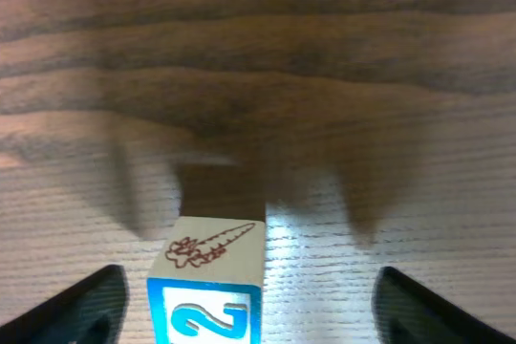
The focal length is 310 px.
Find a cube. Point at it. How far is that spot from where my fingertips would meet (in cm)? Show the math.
Where the fingertips would meet: pixel (245, 282), depth ≈ 9.5 cm
Cube: pixel (205, 275), depth ≈ 7.7 cm
Ahead = object depth - fingertip depth = 7.7 - 9.5 = -1.8 cm
Right of the fingertips ≈ -1.0 cm
Down from the fingertips ≈ -0.8 cm
Straight-line distance = √(ahead² + right² + down²) = √((-1.8)² + (-1.0)² + (-0.8)²) = 2.2 cm
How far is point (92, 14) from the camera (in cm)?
8.3
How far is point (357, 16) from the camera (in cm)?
7.8
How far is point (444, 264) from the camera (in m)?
0.104
